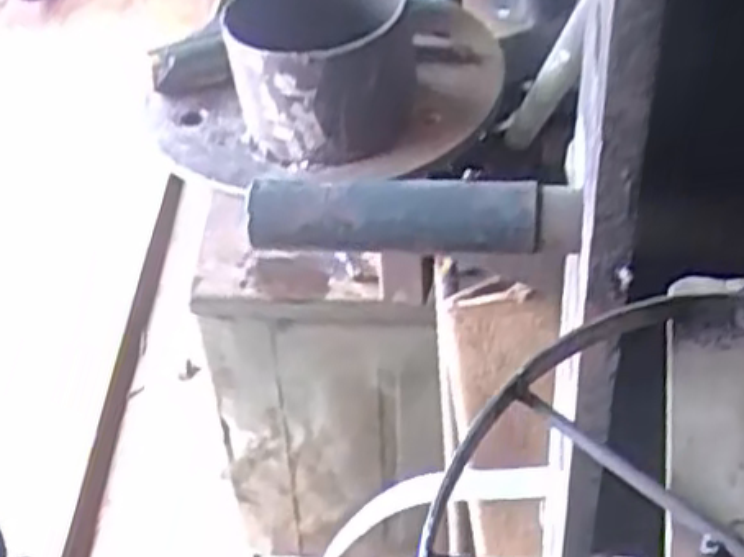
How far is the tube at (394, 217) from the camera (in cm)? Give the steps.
Edge pixels: (245, 215), (581, 219)
Physical size ≈ 16.0 cm
Size in the image = √((581 - 245)² + (219 - 215)²) = 336 px
Focal length ≈ 1050 px
Distance = focal length · physical size / size in the image = 1050 · 16.0 / 336 = 50.0 cm
